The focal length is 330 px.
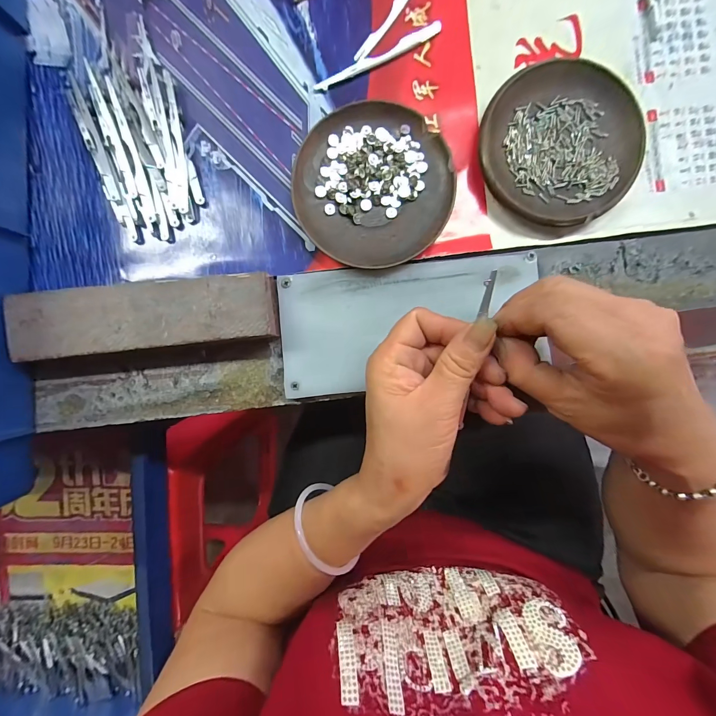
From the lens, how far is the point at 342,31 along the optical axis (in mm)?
252

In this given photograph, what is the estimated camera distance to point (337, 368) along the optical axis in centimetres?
25.0

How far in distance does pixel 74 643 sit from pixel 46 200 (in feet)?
1.654

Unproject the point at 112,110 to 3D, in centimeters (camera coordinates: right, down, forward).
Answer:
(-18.0, -18.1, 24.2)

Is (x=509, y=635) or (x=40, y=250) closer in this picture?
(x=509, y=635)

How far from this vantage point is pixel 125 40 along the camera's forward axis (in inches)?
9.94

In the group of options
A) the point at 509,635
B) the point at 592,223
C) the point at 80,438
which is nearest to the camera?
the point at 509,635

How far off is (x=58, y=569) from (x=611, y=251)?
2.436ft

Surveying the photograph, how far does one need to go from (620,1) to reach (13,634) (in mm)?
909

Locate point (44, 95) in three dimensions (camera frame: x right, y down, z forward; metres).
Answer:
(-0.241, -0.201, 0.253)

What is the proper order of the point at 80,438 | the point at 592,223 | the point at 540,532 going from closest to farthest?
the point at 592,223 < the point at 540,532 < the point at 80,438

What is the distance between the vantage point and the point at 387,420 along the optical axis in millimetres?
184

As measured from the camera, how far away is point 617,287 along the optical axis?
0.254 metres

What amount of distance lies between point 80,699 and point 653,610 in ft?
2.133

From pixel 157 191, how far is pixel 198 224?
3.5cm

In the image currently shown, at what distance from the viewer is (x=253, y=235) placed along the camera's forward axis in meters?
0.255

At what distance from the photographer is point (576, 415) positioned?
0.577ft

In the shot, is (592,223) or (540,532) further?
(540,532)

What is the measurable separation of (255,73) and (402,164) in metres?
0.136

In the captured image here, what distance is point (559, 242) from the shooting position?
249 millimetres

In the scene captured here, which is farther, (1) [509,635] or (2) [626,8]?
(2) [626,8]

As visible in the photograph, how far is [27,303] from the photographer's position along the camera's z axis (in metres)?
0.229

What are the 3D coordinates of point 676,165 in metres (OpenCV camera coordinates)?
(0.243, -0.146, 0.251)
